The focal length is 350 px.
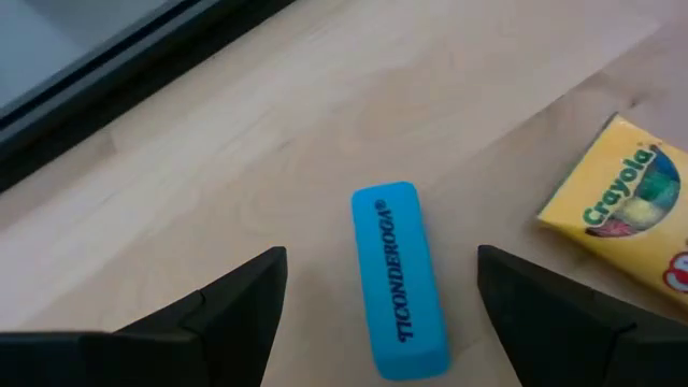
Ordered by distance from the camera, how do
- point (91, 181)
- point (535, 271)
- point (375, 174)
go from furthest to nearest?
1. point (91, 181)
2. point (375, 174)
3. point (535, 271)

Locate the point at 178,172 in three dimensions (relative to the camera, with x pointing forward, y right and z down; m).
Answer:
(0.128, -0.062, -0.009)

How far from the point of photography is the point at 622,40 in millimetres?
106

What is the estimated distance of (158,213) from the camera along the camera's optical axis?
12.5 centimetres

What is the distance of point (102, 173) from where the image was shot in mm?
136

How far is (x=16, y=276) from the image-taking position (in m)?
0.131

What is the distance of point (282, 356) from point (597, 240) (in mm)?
93

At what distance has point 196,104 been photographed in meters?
0.135

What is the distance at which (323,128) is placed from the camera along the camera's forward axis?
0.395ft

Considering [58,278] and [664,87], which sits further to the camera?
[58,278]

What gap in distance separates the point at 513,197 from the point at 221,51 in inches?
4.78

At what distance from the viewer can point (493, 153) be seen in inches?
4.15

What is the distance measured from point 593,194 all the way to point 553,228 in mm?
14

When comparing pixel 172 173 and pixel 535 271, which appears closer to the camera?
pixel 535 271

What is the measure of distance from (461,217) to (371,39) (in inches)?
2.83

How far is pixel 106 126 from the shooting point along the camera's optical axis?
142 mm

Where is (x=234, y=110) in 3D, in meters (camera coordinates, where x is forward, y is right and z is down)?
(0.130, -0.042, -0.033)

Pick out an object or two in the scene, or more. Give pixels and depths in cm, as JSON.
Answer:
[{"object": "light-blue eraser", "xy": [400, 281], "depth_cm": 9.2}]
